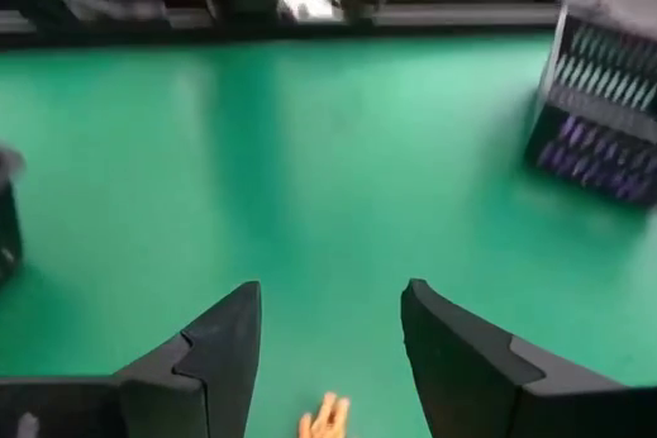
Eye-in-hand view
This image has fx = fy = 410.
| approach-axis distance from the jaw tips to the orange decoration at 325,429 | 2.1 centimeters. |
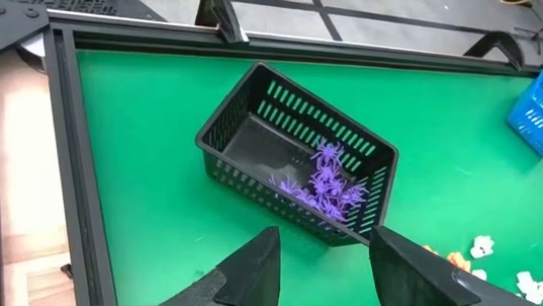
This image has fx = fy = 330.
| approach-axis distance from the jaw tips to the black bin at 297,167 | 20.4 centimeters. |
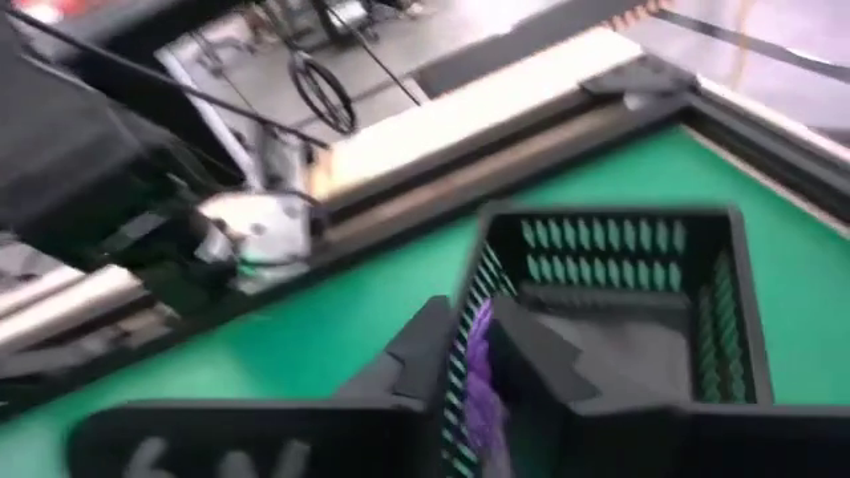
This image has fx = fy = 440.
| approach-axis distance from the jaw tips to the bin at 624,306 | 10.6 centimeters. |
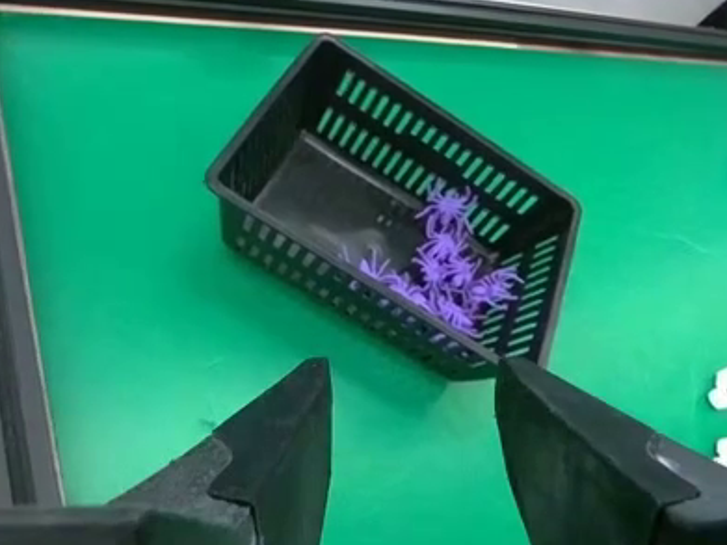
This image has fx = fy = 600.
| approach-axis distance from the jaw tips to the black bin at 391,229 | 20.2 centimeters. |
